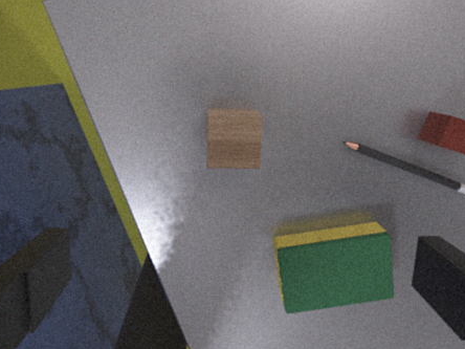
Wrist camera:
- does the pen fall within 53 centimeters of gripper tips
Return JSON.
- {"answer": true}
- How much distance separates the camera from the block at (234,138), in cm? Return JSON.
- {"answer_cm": 25.0}
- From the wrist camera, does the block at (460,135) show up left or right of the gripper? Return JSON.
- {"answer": "right"}
